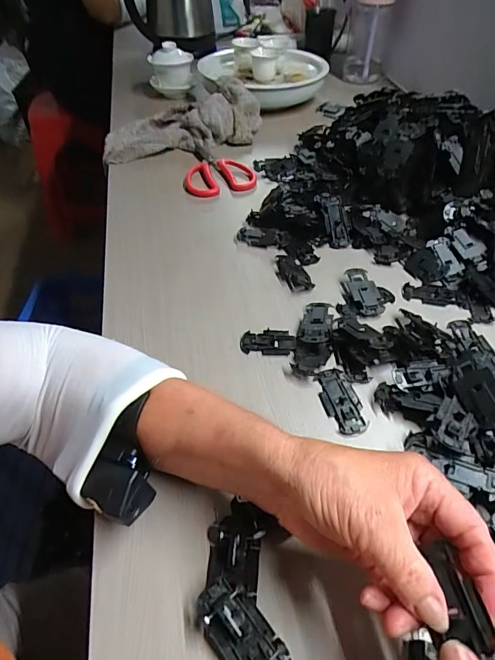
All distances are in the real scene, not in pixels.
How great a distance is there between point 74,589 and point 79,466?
0.22m

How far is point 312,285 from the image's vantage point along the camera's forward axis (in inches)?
18.09

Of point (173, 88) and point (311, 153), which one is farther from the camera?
point (173, 88)

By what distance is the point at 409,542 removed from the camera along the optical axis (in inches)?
8.40

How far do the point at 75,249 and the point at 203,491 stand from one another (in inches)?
58.23

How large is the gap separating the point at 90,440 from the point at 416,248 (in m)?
0.41

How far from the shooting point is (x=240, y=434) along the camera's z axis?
0.840 ft

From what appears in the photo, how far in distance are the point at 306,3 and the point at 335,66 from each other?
22.6 cm

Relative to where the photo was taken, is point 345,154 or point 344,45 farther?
point 344,45

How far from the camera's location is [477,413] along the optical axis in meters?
0.33

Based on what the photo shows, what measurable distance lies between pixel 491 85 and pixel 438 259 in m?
1.03

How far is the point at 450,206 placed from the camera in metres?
0.49

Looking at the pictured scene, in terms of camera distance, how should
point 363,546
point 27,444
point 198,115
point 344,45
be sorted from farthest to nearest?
point 344,45
point 198,115
point 27,444
point 363,546

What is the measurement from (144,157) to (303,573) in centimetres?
60.4

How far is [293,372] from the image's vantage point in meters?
0.39

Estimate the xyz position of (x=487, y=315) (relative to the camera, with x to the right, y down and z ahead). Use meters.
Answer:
(0.245, -0.015, 0.430)

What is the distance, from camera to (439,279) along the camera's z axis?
463 millimetres

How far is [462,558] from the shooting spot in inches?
8.77

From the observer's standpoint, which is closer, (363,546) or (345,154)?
(363,546)

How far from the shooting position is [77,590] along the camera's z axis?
410mm

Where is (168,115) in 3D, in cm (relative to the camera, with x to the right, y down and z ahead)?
(-12.8, -34.9, 68.5)

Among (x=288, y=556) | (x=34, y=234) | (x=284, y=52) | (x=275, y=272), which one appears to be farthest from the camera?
(x=34, y=234)

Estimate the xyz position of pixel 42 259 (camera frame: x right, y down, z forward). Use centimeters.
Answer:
(-82.3, -28.4, 169.3)
